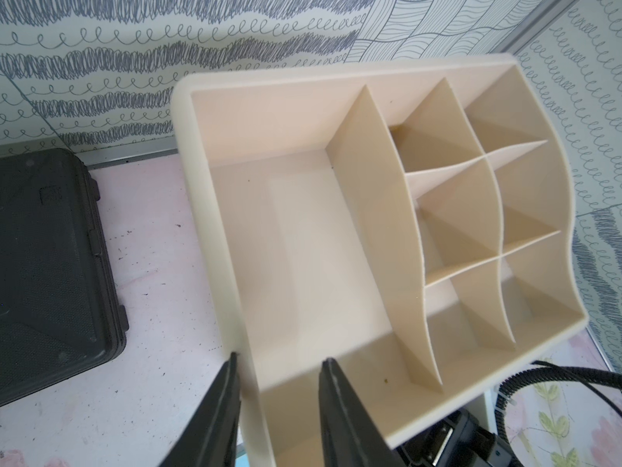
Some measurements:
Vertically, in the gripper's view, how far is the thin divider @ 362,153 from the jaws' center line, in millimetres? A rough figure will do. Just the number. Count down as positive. -53
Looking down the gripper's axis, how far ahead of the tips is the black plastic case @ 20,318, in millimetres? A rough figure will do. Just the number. 120
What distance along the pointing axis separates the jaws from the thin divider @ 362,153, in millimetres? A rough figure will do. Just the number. 100
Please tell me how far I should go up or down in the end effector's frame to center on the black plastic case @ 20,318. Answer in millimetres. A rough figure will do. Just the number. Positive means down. 94
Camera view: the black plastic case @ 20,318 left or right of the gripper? left
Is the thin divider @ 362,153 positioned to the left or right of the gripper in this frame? right
